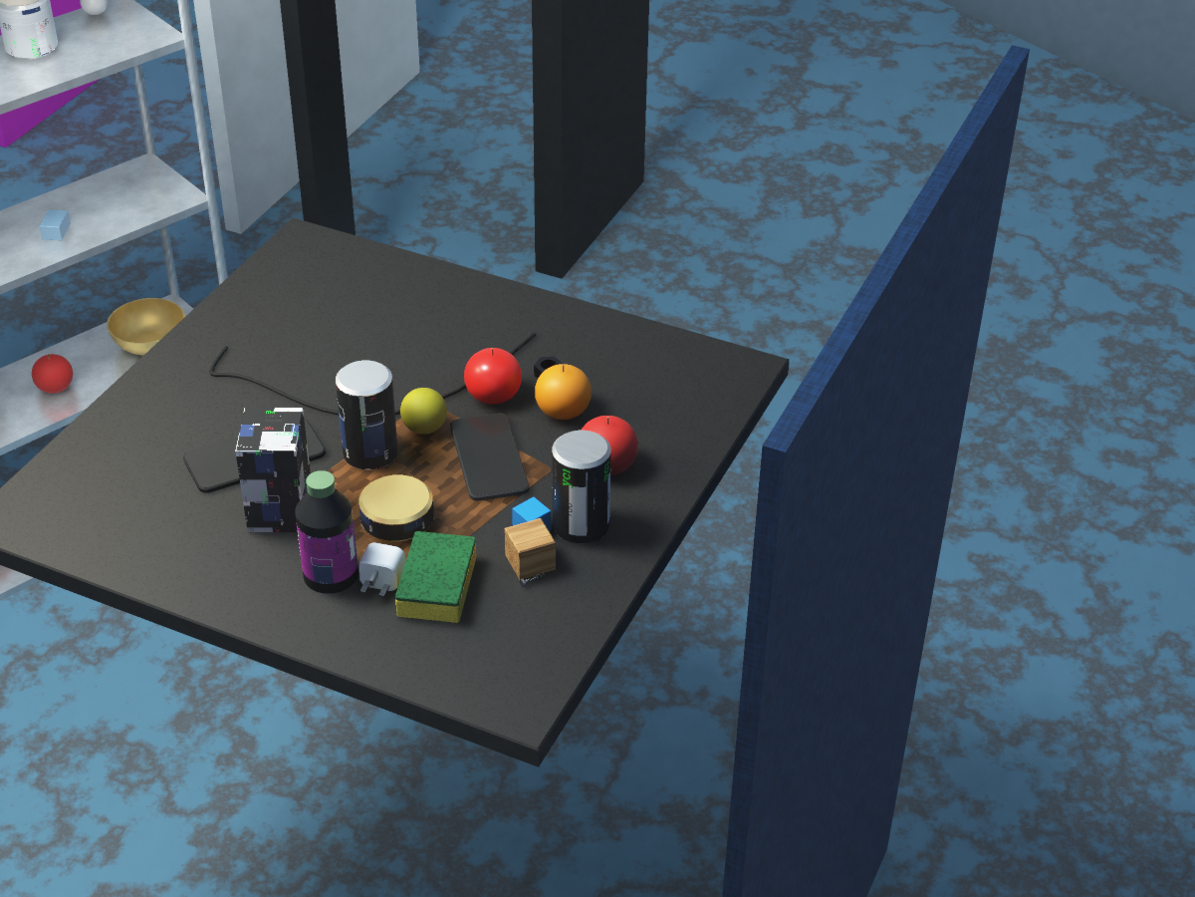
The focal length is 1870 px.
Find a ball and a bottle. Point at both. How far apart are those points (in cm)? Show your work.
Ball: pixel (423, 411), depth ≈ 225.3 cm
Bottle: pixel (326, 536), depth ≈ 202.4 cm
Offset in the image plane ≈ 16.4 cm
Depth offset = 225.3 − 202.4 = 22.9 cm
Distance = √(offset in the image plane² + depth offset²) = √(16.4² + 22.9²) = 28.2 cm
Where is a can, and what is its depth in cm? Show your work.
Location: (366, 415)
Edge pixels: (362, 360), (370, 470)
Size in pixels = √((370 − 362)² + (470 − 360)²) = 110 px
Real size ≈ 13.3 cm
Depth = focal length × real size / size in pixels = 1870 × 13.3 / 110 = 226.1 cm
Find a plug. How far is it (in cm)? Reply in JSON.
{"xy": [381, 568], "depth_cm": 206.1}
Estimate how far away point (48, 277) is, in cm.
408.1
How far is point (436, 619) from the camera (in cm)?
204.6
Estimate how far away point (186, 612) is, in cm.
205.6
